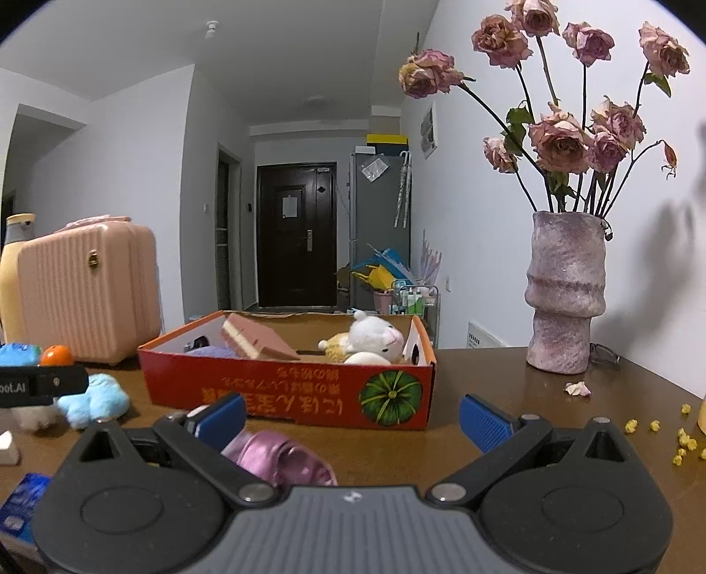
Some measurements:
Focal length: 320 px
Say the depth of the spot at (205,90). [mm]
Approx. 2425mm.

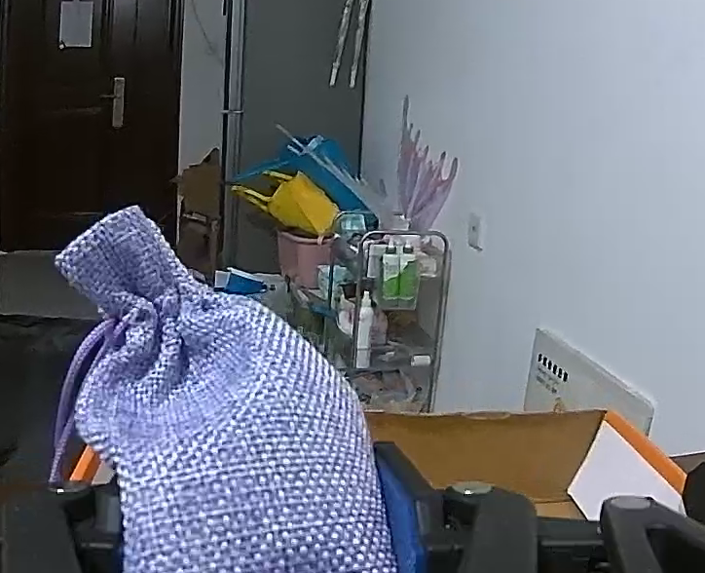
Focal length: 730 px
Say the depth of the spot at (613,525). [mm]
Approx. 94mm.

